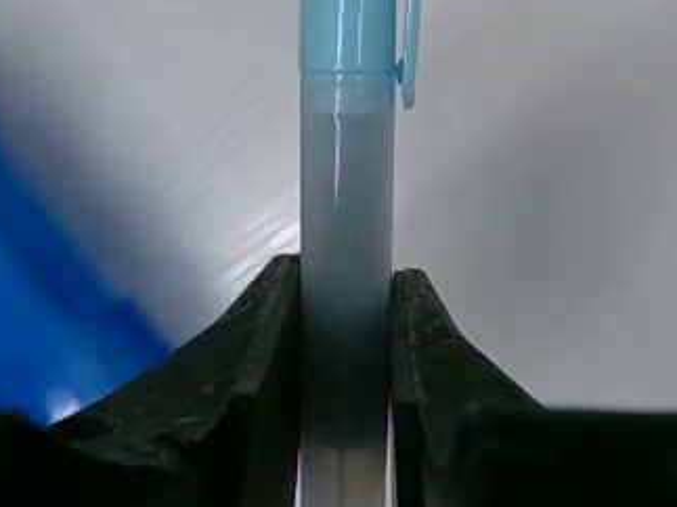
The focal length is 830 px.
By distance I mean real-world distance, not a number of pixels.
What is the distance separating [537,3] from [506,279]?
0.331ft

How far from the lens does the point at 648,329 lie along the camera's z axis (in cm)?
29.4

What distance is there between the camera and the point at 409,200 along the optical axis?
296 millimetres

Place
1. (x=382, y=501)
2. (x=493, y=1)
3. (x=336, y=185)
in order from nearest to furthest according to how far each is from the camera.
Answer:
(x=382, y=501) < (x=336, y=185) < (x=493, y=1)

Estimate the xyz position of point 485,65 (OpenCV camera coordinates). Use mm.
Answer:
(53, -68, 292)

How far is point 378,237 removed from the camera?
123 mm

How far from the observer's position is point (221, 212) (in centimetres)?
30.1

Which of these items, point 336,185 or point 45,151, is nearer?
point 336,185

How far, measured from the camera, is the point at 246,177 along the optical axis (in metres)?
0.300

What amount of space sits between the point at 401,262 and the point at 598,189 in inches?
2.99

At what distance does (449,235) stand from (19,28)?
17.5 centimetres

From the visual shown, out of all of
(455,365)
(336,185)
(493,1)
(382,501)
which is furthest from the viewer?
(493,1)

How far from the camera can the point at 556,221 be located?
0.294 meters

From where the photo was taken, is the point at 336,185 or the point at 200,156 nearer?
the point at 336,185

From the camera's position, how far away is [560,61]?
11.42 inches

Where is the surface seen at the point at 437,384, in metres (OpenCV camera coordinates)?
(0.011, 0.014, 0.089)

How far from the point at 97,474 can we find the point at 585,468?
2.1cm

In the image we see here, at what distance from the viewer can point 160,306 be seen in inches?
11.97

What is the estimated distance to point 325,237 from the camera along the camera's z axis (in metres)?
0.121

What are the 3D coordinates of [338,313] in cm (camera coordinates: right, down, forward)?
(0.0, 0.9, 12.4)

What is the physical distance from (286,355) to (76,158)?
0.227 meters

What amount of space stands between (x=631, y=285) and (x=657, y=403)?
4.3 cm
